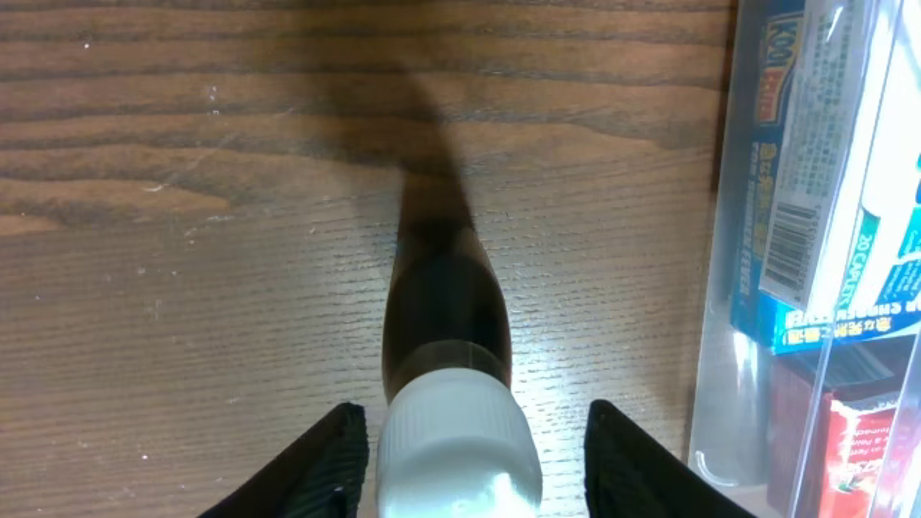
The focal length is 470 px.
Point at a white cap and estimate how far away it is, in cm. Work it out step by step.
Position in the image: (458, 462)
Edges: (379, 443), (533, 443)
Apparent span = 533 - 379 = 154 px
True span ~ 2.8 cm
Depth = focal length * true span / apparent span = 470 * 2.8 / 154 = 8.5 cm
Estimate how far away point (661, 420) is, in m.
0.218
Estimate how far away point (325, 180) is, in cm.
17.0
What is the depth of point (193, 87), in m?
0.157
